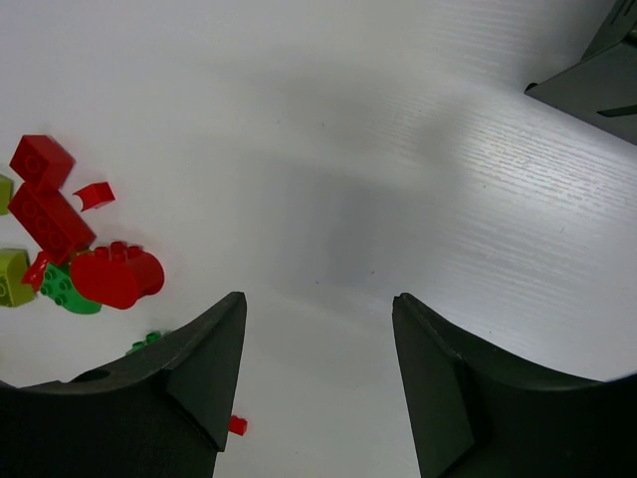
[request] To centre the yellow-green brick at (5, 183) in the frame, would a right or left pan of the camera help?
[reply] left
[request] If the gripper slid straight sideways into the yellow-green brick at (5, 183), which side of the yellow-green brick at (5, 183), as the camera sees it, would not take the hit, right or left?
[reply] left
